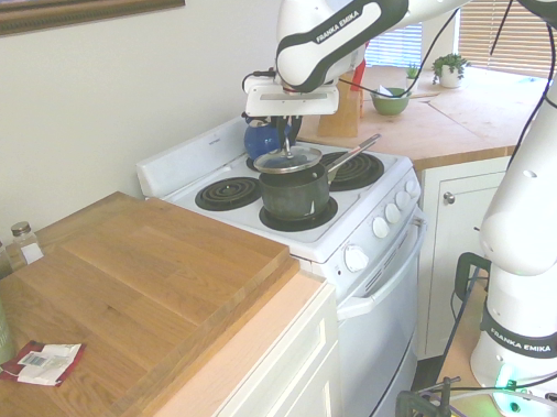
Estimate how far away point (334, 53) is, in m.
0.677
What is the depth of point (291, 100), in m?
0.915
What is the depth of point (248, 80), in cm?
88.5
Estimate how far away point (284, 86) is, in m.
0.873
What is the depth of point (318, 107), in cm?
93.7
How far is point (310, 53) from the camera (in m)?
0.697
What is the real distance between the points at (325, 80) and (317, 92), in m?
0.177
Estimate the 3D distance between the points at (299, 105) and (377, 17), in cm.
33.2
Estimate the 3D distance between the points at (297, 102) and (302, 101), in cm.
0.9
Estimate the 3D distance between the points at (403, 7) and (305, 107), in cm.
36.4
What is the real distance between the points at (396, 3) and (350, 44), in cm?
8.9
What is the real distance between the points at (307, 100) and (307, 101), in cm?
0.3
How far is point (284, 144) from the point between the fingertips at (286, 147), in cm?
2.3
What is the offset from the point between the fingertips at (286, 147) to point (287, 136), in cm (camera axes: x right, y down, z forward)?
0.3, -2.4, -3.2
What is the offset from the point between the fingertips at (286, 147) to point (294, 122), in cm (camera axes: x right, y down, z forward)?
1.8, -5.4, -5.2
